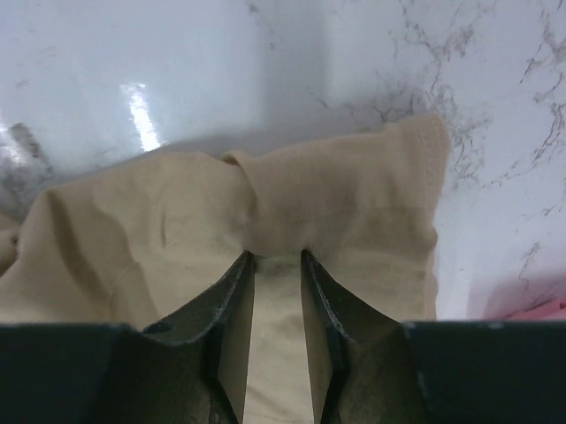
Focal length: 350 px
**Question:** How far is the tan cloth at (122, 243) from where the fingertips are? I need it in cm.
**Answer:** Approximately 6.4cm.

